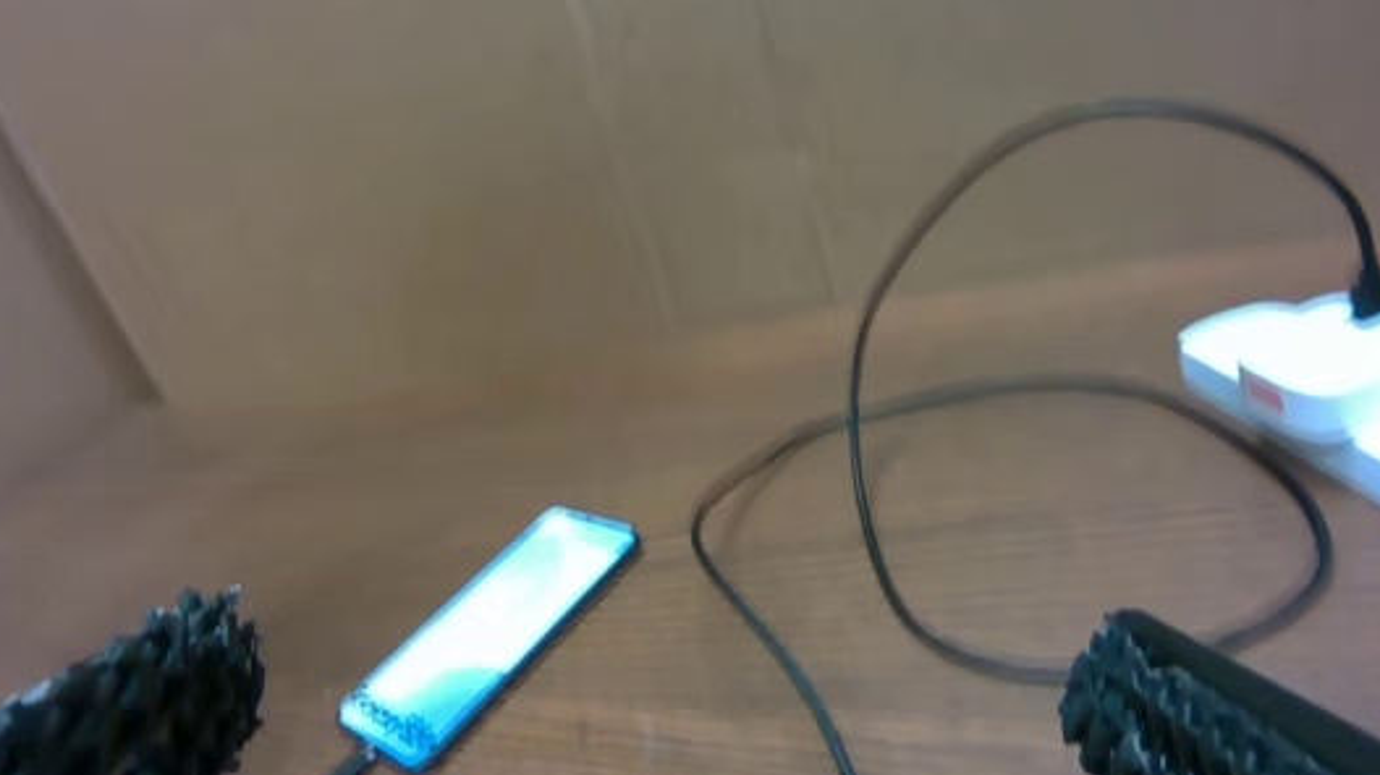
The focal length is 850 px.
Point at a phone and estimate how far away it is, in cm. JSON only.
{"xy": [462, 658], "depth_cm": 41.0}
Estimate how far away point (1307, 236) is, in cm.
52.5
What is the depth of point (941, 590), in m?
0.364
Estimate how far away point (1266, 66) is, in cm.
49.7
